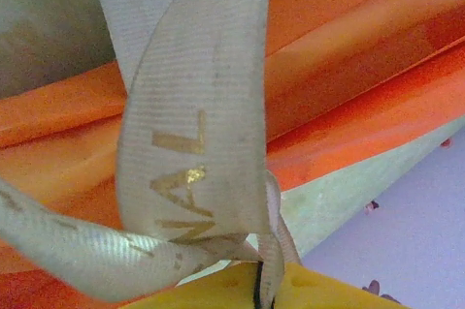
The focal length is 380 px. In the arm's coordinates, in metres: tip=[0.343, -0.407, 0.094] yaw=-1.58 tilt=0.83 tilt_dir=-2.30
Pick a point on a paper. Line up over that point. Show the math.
Paper: pixel (387, 22)
Where the gripper would land: (125, 80)
Error right in the picture ≈ 0.078 m
Error up in the picture ≈ 0.011 m
Picture right, in the arm's axes = (cos(yaw), sin(yaw)) = (cos(-1.58), sin(-1.58)) = (-0.009, -1.000)
Picture up, in the arm's axes = (-sin(yaw), cos(yaw)) = (1.000, -0.009)
Move = error right · picture right + error up · picture up = 0.078 · (-0.009, -1.000) + 0.011 · (1.000, -0.009) = (0.010, -0.078) m
Goal = tip + move = (0.343, -0.407) + (0.010, -0.078) = (0.353, -0.485) m
Distance to move = √(0.010² + (-0.078)²) = 0.079 m
Lined up before the move (within 0.02 m)? 0.079 ≥ 0.02, so no
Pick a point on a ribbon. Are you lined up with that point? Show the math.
Ribbon: pixel (193, 148)
Where the gripper would land: (125, 80)
Error right in the picture ≈ -0.003 m
Error up in the picture ≈ 0.036 m (measured parallel to the ground, though from here the point appears below the landing spot)
Picture right, in the arm's axes = (cos(yaw), sin(yaw)) = (cos(-1.58), sin(-1.58)) = (-0.009, -1.000)
Picture up, in the arm's axes = (-sin(yaw), cos(yaw)) = (1.000, -0.009)
Move = error right · picture right + error up · picture up = -0.003 · (-0.009, -1.000) + 0.036 · (1.000, -0.009) = (0.036, 0.003) m
Goal = tip + move = (0.343, -0.407) + (0.036, 0.003) = (0.379, -0.404) m
Distance to move = √(0.036² + 0.003²) = 0.036 m
Lined up (within 0.02 m)? 0.036 ≥ 0.02, so no
